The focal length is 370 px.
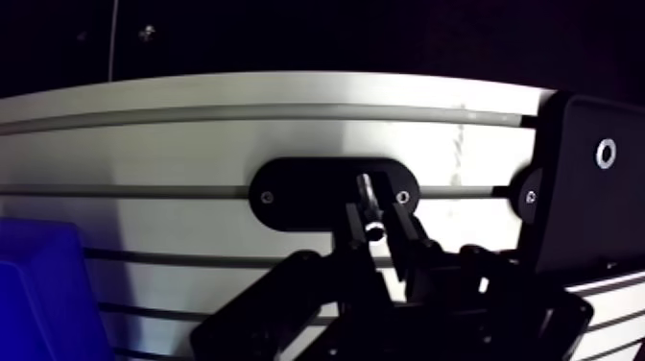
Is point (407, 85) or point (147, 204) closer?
point (407, 85)

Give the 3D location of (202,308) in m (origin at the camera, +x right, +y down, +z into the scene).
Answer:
(-0.079, 0.092, 0.255)

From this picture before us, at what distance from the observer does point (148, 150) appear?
0.22 meters

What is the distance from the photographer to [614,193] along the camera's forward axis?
0.23m

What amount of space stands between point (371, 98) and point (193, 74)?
10.8cm

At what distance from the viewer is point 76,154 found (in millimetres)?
221

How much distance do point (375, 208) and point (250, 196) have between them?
7.9 centimetres

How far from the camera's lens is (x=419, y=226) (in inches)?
6.27

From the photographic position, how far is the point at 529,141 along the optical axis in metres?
0.22

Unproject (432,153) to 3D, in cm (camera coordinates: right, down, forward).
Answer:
(7.8, -2.0, 22.3)

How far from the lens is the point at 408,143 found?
22.1cm

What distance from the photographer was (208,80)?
0.21 meters

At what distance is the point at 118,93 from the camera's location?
0.21 m

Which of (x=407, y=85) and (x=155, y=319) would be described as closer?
(x=407, y=85)

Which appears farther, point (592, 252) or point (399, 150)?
point (592, 252)

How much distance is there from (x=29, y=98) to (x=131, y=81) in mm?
92

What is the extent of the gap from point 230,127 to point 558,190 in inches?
9.18

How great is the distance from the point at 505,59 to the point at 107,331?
371mm

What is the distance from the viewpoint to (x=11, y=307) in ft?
0.76

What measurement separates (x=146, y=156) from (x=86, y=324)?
142mm

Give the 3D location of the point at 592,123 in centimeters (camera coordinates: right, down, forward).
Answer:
(21.1, -4.5, 21.1)
